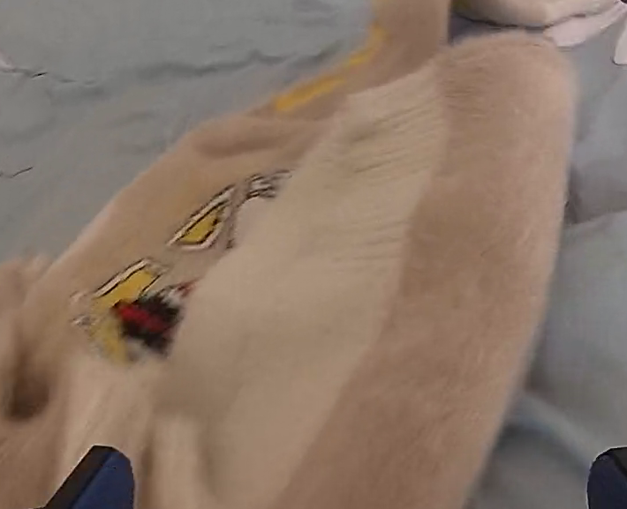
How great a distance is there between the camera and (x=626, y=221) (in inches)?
6.83

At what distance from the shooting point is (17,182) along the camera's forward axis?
0.527 metres

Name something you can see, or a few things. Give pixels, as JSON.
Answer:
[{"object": "sweater", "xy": [323, 325]}]

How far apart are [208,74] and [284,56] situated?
0.087 metres

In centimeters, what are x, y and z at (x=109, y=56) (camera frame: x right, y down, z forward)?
(-26.7, -25.8, 63.6)

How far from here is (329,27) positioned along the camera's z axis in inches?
17.07

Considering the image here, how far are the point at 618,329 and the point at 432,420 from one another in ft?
0.233

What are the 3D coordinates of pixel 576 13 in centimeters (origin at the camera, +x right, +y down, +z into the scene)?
(17.6, -17.0, 31.6)

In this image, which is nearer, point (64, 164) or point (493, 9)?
point (493, 9)

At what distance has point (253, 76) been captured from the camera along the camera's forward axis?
42.6cm

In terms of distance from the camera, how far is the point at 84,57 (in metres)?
0.648

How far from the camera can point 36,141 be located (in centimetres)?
57.3

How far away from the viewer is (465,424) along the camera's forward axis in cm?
12.9

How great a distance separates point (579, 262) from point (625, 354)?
40mm

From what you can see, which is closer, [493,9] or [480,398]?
[480,398]

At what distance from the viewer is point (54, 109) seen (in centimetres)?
60.3

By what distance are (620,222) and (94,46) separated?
0.692 m
